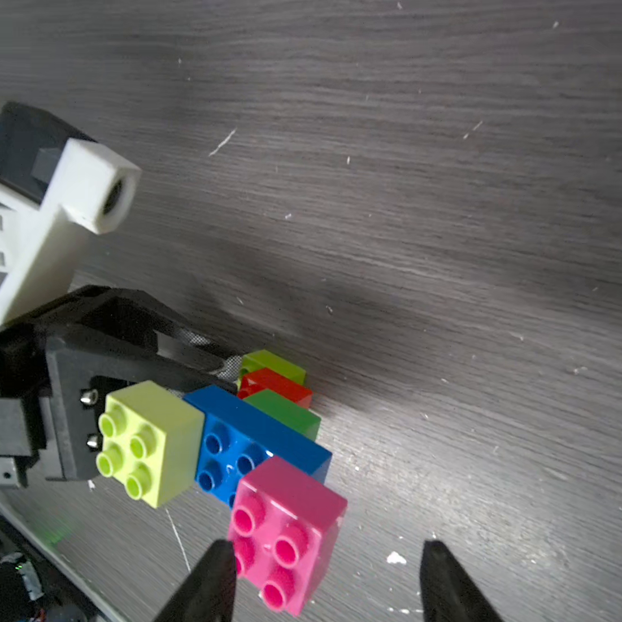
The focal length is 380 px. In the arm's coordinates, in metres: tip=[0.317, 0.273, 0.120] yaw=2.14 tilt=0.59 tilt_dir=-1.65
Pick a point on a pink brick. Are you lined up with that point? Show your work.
Pink brick: pixel (286, 512)
Spot straight below the gripper: (440, 429)
Error right in the picture ≈ -0.024 m
Error up in the picture ≈ 0.000 m
Picture right, in the arm's axes = (cos(yaw), sin(yaw)) = (cos(2.14), sin(2.14)) = (-0.539, 0.842)
Picture up, in the arm's axes = (-sin(yaw), cos(yaw)) = (-0.842, -0.539)
Move = error right × picture right + error up × picture up = -0.024 × (-0.539, 0.842) + 0.000 × (-0.842, -0.539) = (0.013, -0.020) m
Target = tip + move = (0.317, 0.273) + (0.013, -0.020) = (0.330, 0.253) m
Length of the move = √(0.013² + (-0.020)²) = 0.024 m
Lined up (within 0.02 m)? 0.024 ≥ 0.02, so no
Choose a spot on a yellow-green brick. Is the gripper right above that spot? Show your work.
Yellow-green brick: pixel (150, 427)
Spot straight below the gripper: (440, 429)
Error right in the picture ≈ -0.079 m
Error up in the picture ≈ 0.017 m
Picture right, in the arm's axes = (cos(yaw), sin(yaw)) = (cos(2.14), sin(2.14)) = (-0.539, 0.842)
Picture up, in the arm's axes = (-sin(yaw), cos(yaw)) = (-0.842, -0.539)
Move = error right × picture right + error up × picture up = -0.079 × (-0.539, 0.842) + 0.017 × (-0.842, -0.539) = (0.028, -0.076) m
Target = tip + move = (0.317, 0.273) + (0.028, -0.076) = (0.345, 0.197) m
Length of the move = √(0.028² + (-0.076)²) = 0.081 m
Lined up (within 0.02 m)? 0.081 ≥ 0.02, so no
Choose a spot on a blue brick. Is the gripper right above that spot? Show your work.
Blue brick: pixel (244, 436)
Spot straight below the gripper: (440, 429)
Error right in the picture ≈ -0.054 m
Error up in the picture ≈ 0.012 m
Picture right, in the arm's axes = (cos(yaw), sin(yaw)) = (cos(2.14), sin(2.14)) = (-0.539, 0.842)
Picture up, in the arm's axes = (-sin(yaw), cos(yaw)) = (-0.842, -0.539)
Move = error right × picture right + error up × picture up = -0.054 × (-0.539, 0.842) + 0.012 × (-0.842, -0.539) = (0.019, -0.052) m
Target = tip + move = (0.317, 0.273) + (0.019, -0.052) = (0.336, 0.221) m
Length of the move = √(0.019² + (-0.052)²) = 0.055 m
Lined up (within 0.02 m)? 0.055 ≥ 0.02, so no
